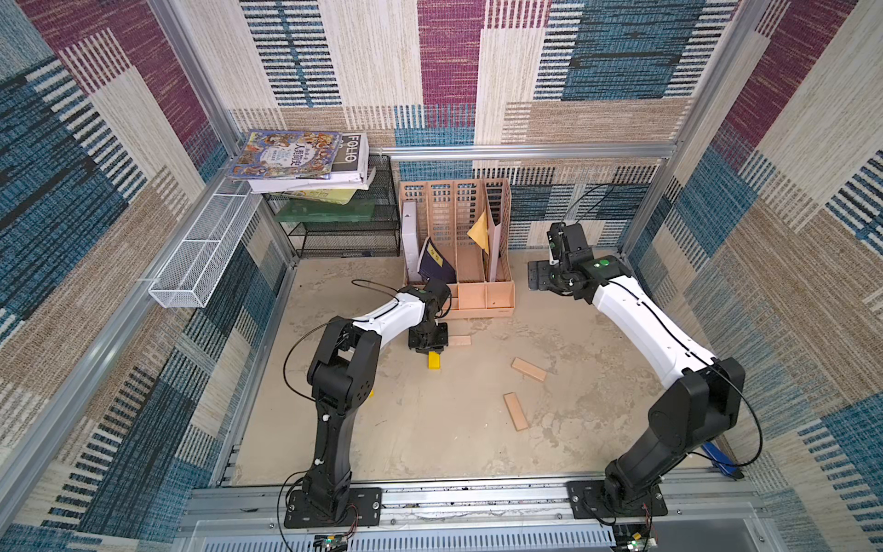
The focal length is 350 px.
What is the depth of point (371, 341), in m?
0.547
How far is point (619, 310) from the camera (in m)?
0.543
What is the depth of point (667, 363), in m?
0.478
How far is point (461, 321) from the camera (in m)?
1.051
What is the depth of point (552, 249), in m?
0.678
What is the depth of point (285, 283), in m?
1.219
